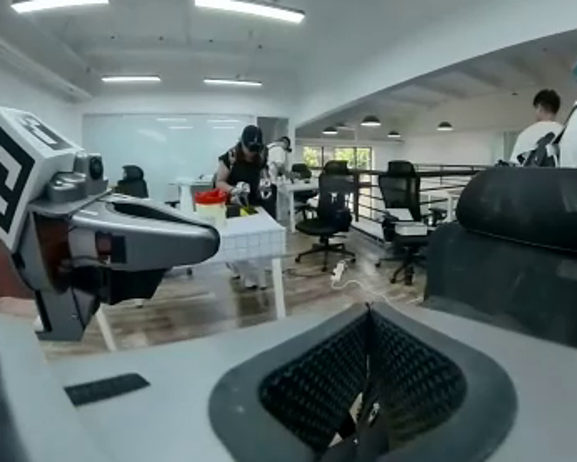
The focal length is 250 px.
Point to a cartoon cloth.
no cartoon cloth in this image
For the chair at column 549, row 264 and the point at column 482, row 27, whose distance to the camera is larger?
point at column 482, row 27
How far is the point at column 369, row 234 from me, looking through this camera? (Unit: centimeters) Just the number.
367
